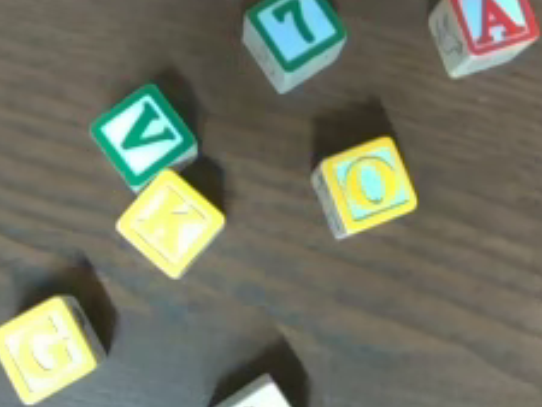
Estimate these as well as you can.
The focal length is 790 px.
Input: What would you say the width of the yellow cube at <169, 225> is?
Output: roughly 3.0 cm
